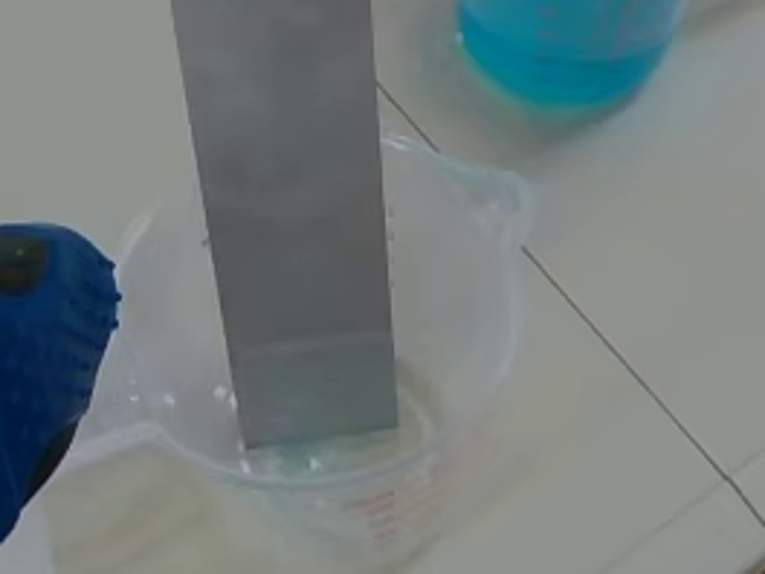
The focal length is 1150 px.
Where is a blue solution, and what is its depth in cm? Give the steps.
Pixel: (566, 15)
Opposite edges: (462, 0), (671, 33)
Apparent size = sqrt((671 - 462)^2 + (33 - 0)^2) = 212 px
Real size ≈ 7.0 cm
Distance = focal length * real size / apparent size = 1150 * 7.0 / 212 = 38.0 cm
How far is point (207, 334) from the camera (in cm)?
32.9
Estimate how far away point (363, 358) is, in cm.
30.5
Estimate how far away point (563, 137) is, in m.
0.381
